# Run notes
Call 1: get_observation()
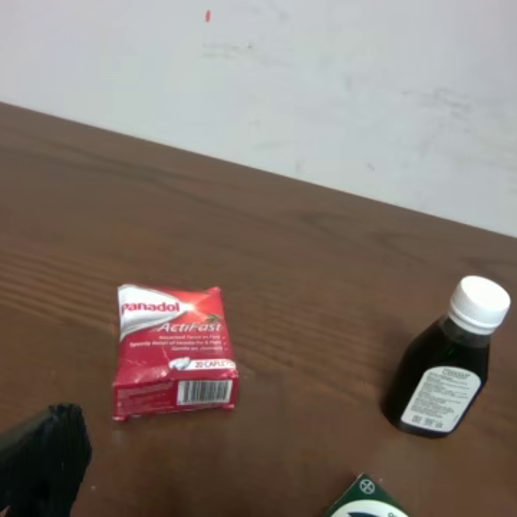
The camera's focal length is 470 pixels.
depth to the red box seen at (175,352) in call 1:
0.273 m
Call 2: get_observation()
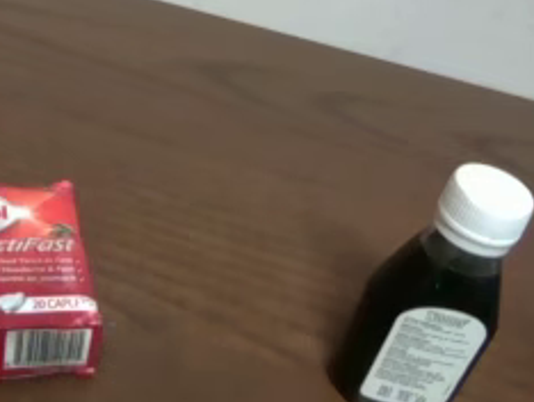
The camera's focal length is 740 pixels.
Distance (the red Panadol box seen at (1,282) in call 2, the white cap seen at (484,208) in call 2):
0.175 m
